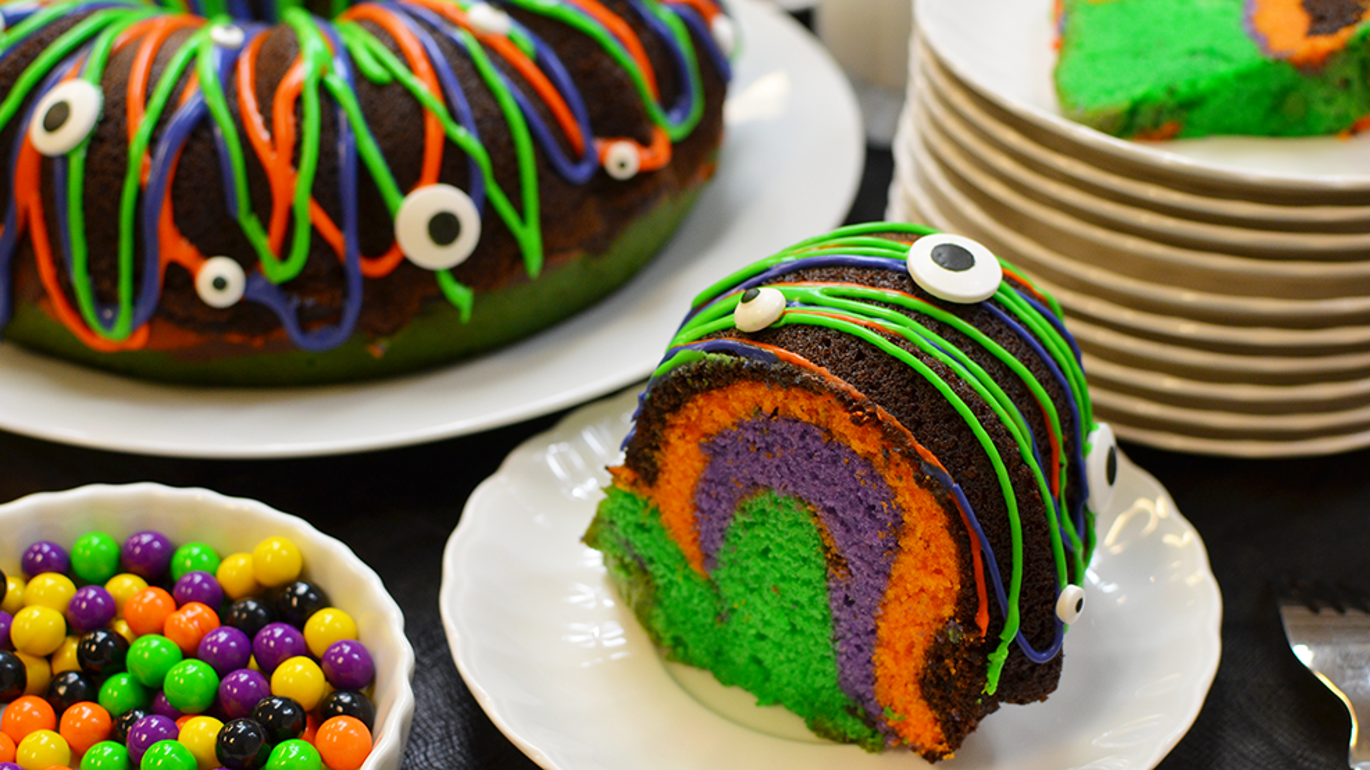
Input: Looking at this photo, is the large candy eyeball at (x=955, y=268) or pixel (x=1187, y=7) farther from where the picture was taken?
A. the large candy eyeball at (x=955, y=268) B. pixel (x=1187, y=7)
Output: B
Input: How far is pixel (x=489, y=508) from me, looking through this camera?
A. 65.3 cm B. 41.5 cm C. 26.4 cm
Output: B
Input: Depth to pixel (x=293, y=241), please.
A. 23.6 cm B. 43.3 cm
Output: B
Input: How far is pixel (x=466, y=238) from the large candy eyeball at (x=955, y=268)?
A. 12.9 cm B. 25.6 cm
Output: A
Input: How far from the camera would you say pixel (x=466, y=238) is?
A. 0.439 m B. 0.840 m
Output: A
